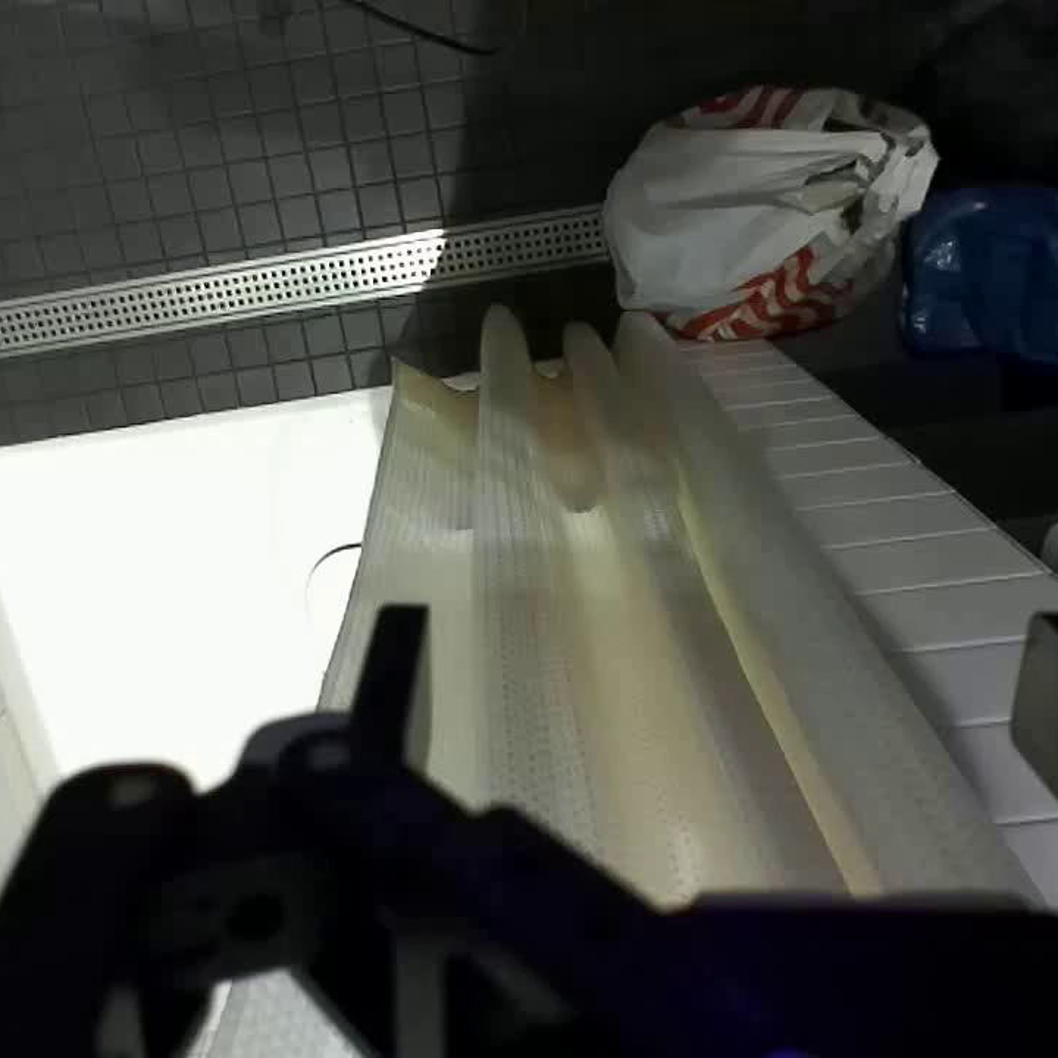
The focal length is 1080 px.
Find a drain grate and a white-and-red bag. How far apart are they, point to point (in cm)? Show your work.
Drain grate: at (372, 269), depth ~ 144.5 cm
White-and-red bag: at (770, 185), depth ~ 121.0 cm
Gap across the image ~ 48.2 cm
Depth gap = 144.5 - 121.0 = 23.5 cm
Straight-line distance = sqrt(gap across the image**2 + depth gap**2) = sqrt(48.2**2 + 23.5**2) = 53.6 cm
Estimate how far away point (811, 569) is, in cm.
61.9
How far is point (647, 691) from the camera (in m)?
0.588
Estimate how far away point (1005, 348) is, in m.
1.362
